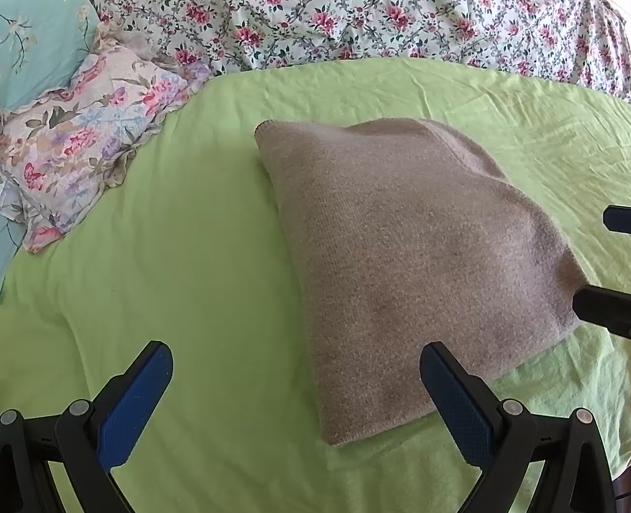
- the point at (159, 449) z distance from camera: 6.3 inches
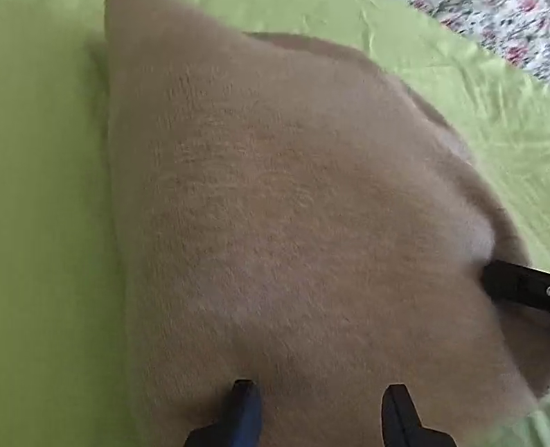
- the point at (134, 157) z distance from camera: 6.2 inches
